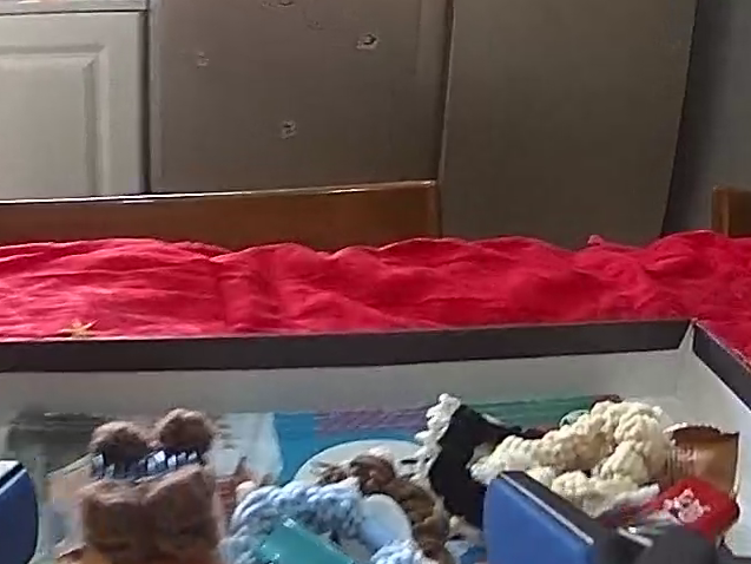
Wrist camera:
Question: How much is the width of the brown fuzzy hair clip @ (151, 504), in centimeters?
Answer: 4.3

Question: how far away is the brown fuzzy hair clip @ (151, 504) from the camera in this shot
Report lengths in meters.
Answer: 0.260

